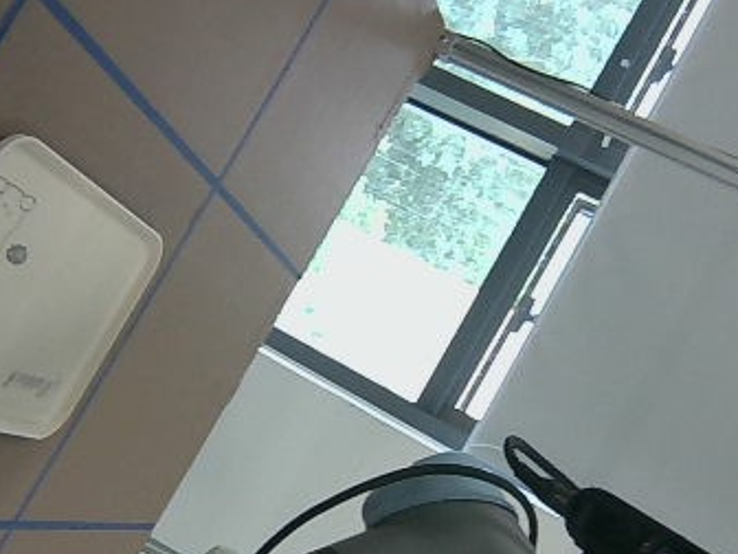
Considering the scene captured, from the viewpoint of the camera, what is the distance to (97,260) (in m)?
0.897

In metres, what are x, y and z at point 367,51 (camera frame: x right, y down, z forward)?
(-0.002, -0.266, 1.235)

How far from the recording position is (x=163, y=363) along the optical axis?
3.716 feet

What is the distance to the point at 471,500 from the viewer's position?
1.910ft

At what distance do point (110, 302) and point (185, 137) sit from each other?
0.170 meters

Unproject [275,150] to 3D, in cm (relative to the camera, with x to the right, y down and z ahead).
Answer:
(-10.3, -13.8, 113.2)

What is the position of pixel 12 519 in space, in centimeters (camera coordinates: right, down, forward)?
(-35.1, 23.8, 97.6)

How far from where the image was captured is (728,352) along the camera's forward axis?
2.306 meters

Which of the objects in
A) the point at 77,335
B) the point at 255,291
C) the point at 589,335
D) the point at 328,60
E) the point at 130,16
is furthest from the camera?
the point at 589,335

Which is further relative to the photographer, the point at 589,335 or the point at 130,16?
the point at 589,335

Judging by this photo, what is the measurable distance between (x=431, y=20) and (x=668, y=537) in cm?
106.9

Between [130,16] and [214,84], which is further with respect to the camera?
[214,84]

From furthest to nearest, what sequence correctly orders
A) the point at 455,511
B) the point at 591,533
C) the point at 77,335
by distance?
the point at 77,335, the point at 455,511, the point at 591,533

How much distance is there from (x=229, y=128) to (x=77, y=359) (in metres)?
0.268

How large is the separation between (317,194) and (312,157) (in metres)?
0.086

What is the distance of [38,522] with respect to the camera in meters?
1.032

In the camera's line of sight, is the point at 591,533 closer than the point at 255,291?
Yes

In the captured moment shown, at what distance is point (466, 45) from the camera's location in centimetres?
143.5

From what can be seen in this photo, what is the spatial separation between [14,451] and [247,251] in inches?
15.03

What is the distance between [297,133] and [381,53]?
0.600 ft

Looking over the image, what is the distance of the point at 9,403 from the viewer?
87.6 cm

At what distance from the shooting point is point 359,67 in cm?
123.0

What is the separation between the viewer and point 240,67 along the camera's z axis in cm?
96.9
